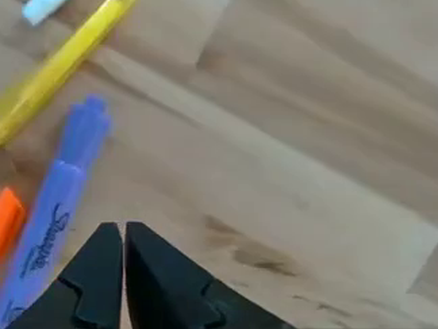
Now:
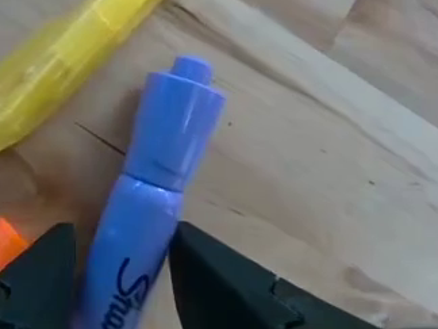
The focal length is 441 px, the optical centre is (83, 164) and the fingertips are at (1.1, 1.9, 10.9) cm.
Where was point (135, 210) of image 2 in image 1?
[62, 177]
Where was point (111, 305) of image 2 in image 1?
[48, 228]
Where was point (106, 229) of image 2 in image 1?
[46, 188]
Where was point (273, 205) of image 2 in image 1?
[154, 176]
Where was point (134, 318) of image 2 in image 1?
[61, 235]
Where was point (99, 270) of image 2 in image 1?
[42, 210]
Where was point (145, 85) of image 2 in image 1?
[68, 112]
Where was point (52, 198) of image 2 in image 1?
[24, 173]
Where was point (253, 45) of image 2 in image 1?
[138, 83]
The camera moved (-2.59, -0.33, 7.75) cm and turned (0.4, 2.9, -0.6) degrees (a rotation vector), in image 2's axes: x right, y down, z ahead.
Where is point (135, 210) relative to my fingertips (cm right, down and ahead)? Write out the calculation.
Match in image 1: (62, 177)
Lens distortion: small
Without the rotation = (62, 177) rotated by (-0.4, -2.9, 0.6) degrees = (39, 180)
Shift in x = 39 − 135 = -96 px
Pixels from centre = 39 − 83 = -44 px
Depth = (focal length × move right − pixels from centre × move ahead) ÷ shift = (441 × (-2.59) − (-44) × 7.75) ÷ (-96) = (-1142.19 − (-341)) ÷ (-96) = -801.19 ÷ (-96) = 8.3 cm
Right of the camera = (x − centre x) × depth ÷ focal length = (135 − 83) × 8.3 ÷ 441 = 1.0 cm
Down from the camera = (y − centre y) × depth ÷ focal length = (210 − 164) × 8.3 ÷ 441 = 0.9 cm
Offset = (right, down, depth) − fingertips = (1.0, 0.9, 8.3) − (1.1, 1.9, 10.9) = (-0.1, -1.0, -2.6) cm
Is that point where the fingertips would close? no
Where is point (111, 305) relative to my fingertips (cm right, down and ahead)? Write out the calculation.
Match in image 1: (48, 228)
Lens distortion: small
Without the rotation = (48, 228) rotated by (-0.4, -2.9, 0.6) degrees = (25, 231)
Shift in x = 25 − 111 = -86 px
Pixels from centre = 25 − 83 = -58 px
Depth = (focal length × move right − pixels from centre × move ahead) ÷ shift = (441 × (-2.59) − (-58) × 7.75) ÷ (-86) = (-1142.19 − (-449.5)) ÷ (-86) = -692.69 ÷ (-86) = 8.1 cm
Right of the camera = (x − centre x) × depth ÷ focal length = (111 − 83) × 8.1 ÷ 441 = 0.5 cm
Down from the camera = (y − centre y) × depth ÷ focal length = (305 − 164) × 8.1 ÷ 441 = 2.6 cm
Offset = (right, down, depth) − fingertips = (0.5, 2.6, 8.1) − (1.1, 1.9, 10.9) = (-0.6, 0.7, -2.8) cm
Is that point where the fingertips would close? maybe
